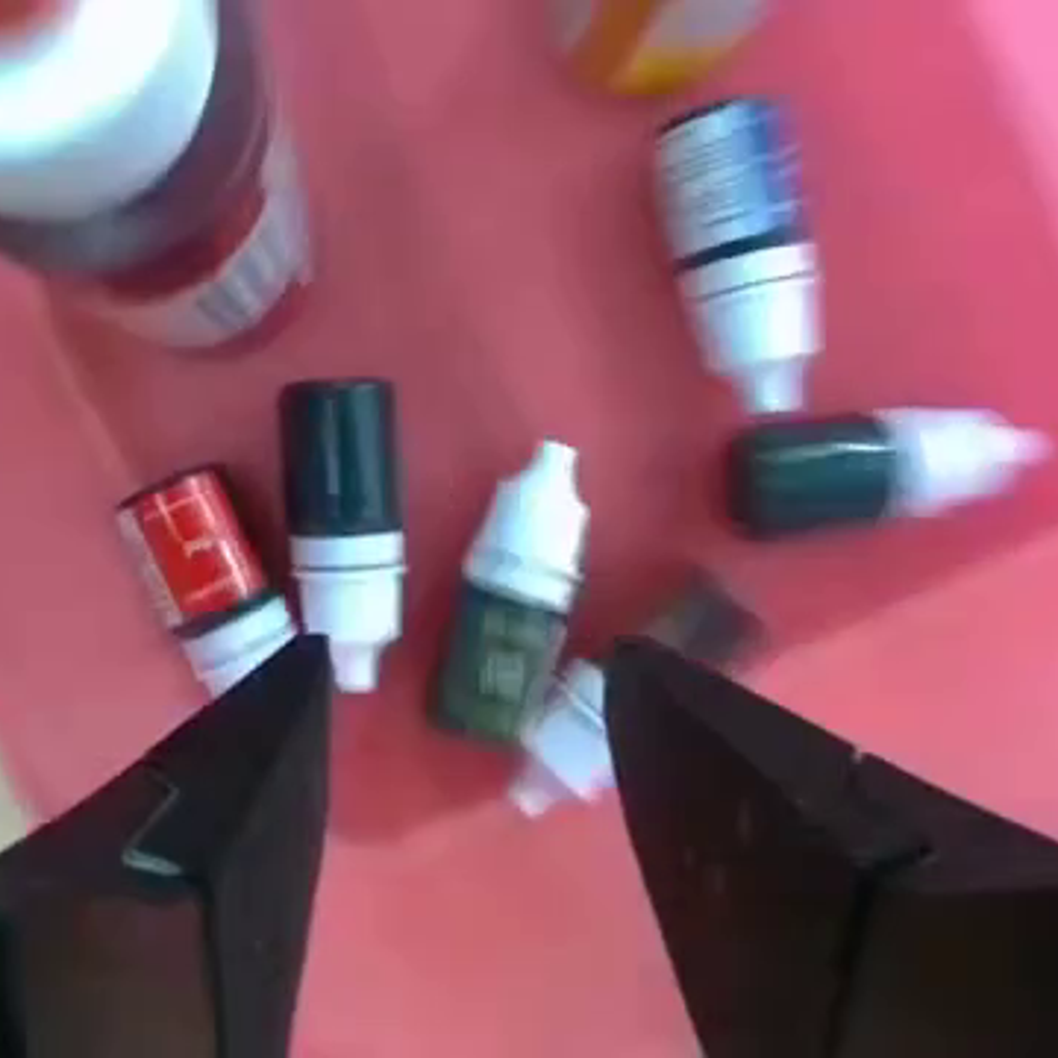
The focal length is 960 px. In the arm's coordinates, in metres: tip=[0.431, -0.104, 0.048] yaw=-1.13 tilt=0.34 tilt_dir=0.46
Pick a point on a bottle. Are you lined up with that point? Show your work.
Bottle: pixel (530, 542)
Where the gripper would land: (467, 637)
Offset right in the picture ≈ 0.009 m
Offset up in the picture ≈ 0.015 m
Picture right, in the arm's axes = (cos(yaw), sin(yaw)) = (cos(-1.13), sin(-1.13)) = (0.427, -0.904)
Picture up, in the arm's axes = (-sin(yaw), cos(yaw)) = (0.904, 0.427)
Move = offset right × picture right + offset up × picture up = 0.009 × (0.427, -0.904) + 0.015 × (0.904, 0.427) = (0.017, -0.002) m
Target = tip + move = (0.431, -0.104) + (0.017, -0.002) = (0.448, -0.106) m
Distance to move = √(0.017² + (-0.002)²) = 0.017 m
Lined up (within 0.02 m)? 0.017 < 0.02, so yes
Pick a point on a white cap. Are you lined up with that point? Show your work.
White cap: pixel (45, 119)
Where the gripper would land: (467, 637)
Offset right in the picture ≈ -0.035 m
Offset up in the picture ≈ 0.048 m
Picture right, in the arm's axes = (cos(yaw), sin(yaw)) = (cos(-1.13), sin(-1.13)) = (0.427, -0.904)
Picture up, in the arm's axes = (-sin(yaw), cos(yaw)) = (0.904, 0.427)
Move = offset right × picture right + offset up × picture up = -0.035 × (0.427, -0.904) + 0.048 × (0.904, 0.427) = (0.028, 0.052) m
Target = tip + move = (0.431, -0.104) + (0.028, 0.052) = (0.459, -0.052) m
Distance to move = √(0.028² + 0.052²) = 0.059 m
Lined up (within 0.02 m)? 0.059 ≥ 0.02, so no
